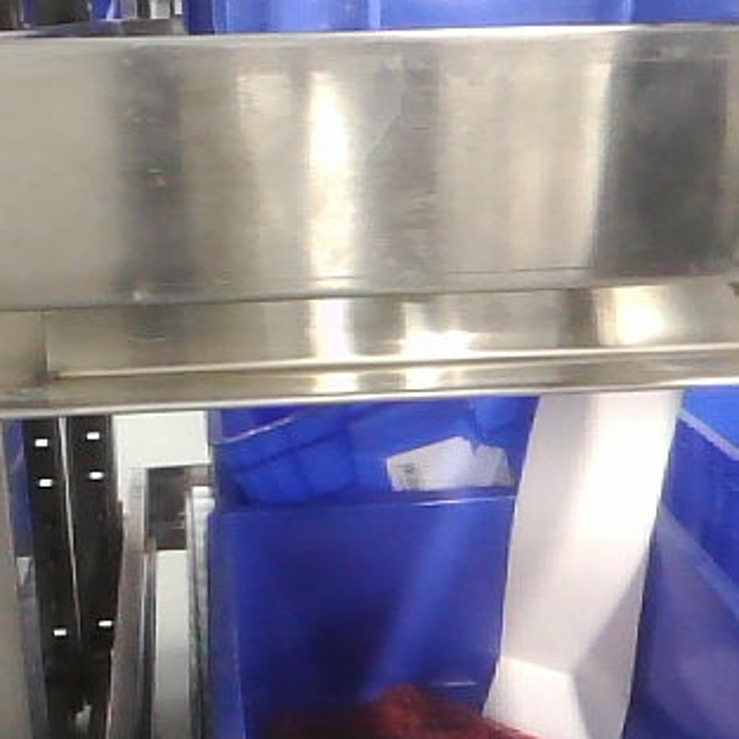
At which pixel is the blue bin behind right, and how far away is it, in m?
(737, 471), 1.037 m
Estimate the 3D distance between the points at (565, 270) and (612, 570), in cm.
63.7
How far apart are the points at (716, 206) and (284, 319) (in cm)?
12.4
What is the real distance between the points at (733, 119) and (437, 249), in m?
0.086
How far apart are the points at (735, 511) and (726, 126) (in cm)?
81.7
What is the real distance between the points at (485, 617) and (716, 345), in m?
0.638
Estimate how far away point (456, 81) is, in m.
0.300
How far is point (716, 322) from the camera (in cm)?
35.8
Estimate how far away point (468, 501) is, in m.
0.936
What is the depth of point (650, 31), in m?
0.304
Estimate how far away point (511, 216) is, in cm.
30.9
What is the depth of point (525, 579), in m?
0.927
